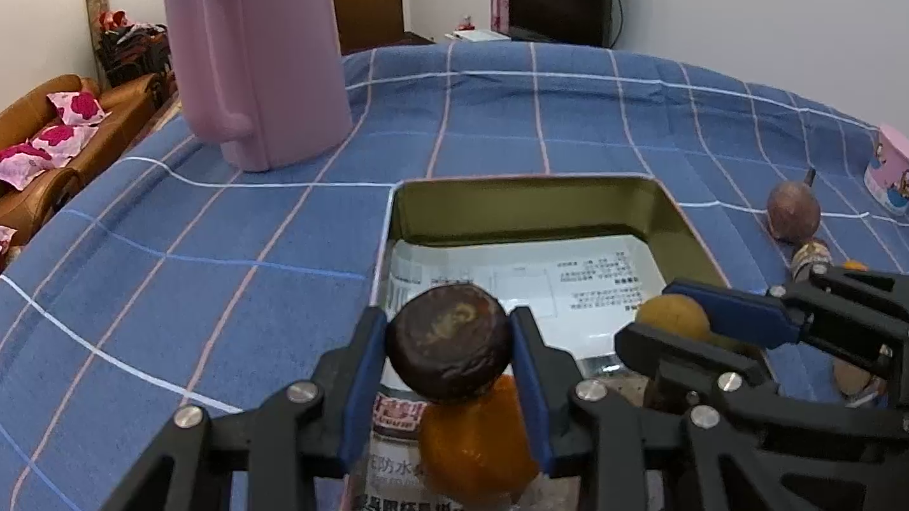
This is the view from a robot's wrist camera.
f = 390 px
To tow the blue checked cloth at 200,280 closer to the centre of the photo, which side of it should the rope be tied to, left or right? right
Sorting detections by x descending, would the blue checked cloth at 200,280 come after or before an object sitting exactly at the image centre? after
